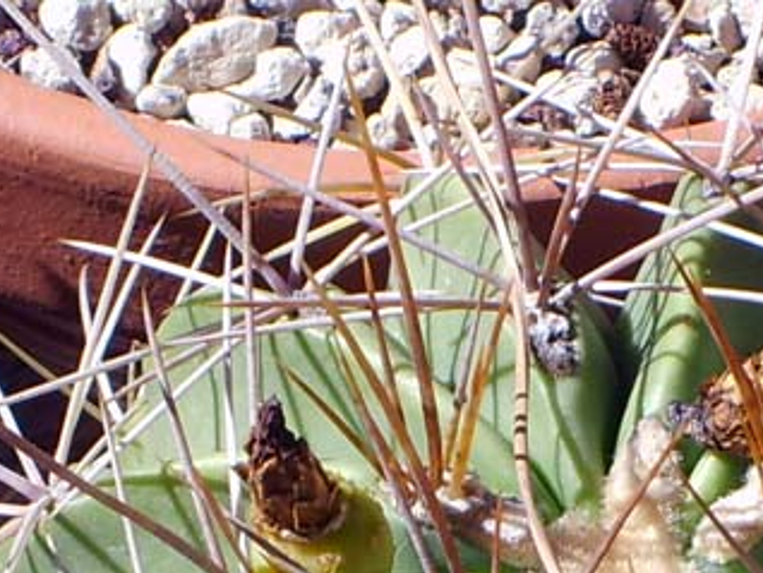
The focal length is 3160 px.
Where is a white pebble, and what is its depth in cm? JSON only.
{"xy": [214, 53], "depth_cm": 34.0}
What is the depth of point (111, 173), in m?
0.31
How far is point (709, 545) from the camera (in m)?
0.24
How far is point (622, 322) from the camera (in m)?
0.26
